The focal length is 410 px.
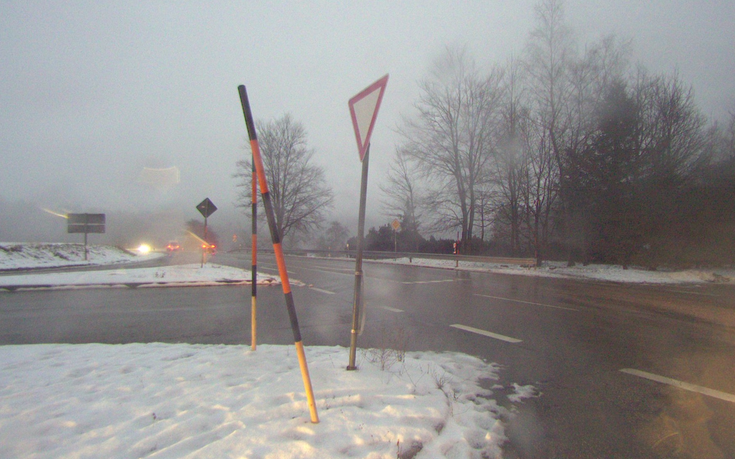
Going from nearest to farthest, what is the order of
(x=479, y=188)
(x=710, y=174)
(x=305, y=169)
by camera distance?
1. (x=710, y=174)
2. (x=479, y=188)
3. (x=305, y=169)

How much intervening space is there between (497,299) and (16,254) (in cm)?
2574

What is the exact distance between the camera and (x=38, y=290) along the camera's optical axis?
983 cm

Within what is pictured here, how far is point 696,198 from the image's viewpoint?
75.8 ft

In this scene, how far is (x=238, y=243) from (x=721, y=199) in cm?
5359

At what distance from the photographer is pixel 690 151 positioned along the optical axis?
74.7ft

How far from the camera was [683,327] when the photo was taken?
23.8 ft

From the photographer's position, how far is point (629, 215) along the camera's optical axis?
23.4 m

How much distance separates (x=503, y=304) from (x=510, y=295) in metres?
1.55

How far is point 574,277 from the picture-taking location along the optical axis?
16.1 meters

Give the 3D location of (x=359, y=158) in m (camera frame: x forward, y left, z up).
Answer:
(4.07, 0.08, 0.68)

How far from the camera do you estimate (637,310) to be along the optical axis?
8.86 meters

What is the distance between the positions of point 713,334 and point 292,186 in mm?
40346

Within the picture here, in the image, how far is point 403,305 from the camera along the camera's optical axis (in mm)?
8994

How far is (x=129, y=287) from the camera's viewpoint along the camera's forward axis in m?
11.0

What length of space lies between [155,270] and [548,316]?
11.1 meters

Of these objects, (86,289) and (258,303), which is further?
(86,289)

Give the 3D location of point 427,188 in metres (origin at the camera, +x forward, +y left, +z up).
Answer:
(31.62, -4.66, 3.05)

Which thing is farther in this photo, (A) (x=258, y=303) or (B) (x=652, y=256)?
(B) (x=652, y=256)

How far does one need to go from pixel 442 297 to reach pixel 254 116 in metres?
8.34

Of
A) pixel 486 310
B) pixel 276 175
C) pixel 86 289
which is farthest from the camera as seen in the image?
pixel 276 175

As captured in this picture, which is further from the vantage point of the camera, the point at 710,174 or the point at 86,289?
the point at 710,174

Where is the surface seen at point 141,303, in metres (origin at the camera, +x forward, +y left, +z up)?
(8.13, 4.49, -1.41)
